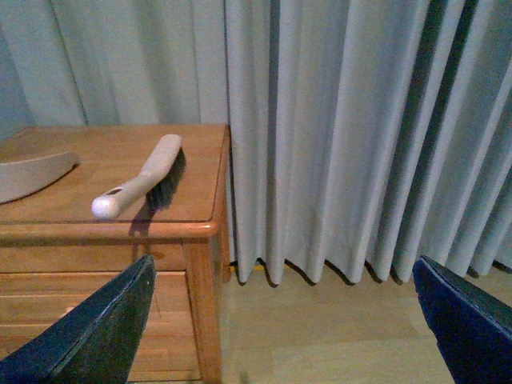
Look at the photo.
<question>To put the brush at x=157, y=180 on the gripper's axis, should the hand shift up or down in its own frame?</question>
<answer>For pointing at the brush at x=157, y=180, the required vertical shift in the gripper frame is down.</answer>
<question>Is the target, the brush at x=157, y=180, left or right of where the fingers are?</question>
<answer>For alignment with the brush at x=157, y=180, the direction of travel is left.</answer>
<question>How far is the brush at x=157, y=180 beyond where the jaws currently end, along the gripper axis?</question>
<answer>Counting only the direction the gripper points, the brush at x=157, y=180 is ahead of the jaw tips by 11.6 inches.</answer>
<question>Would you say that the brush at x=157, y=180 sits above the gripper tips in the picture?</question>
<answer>Yes.</answer>
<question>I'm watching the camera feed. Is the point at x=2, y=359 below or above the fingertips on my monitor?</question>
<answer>In the 2D image, the point at x=2, y=359 is below the fingertips.</answer>
